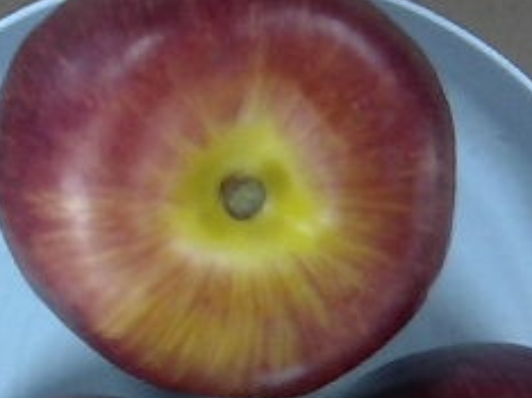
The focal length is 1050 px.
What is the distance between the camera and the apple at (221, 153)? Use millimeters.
The depth is 159 mm.
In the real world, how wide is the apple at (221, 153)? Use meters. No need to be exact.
That'd be about 0.08 m.
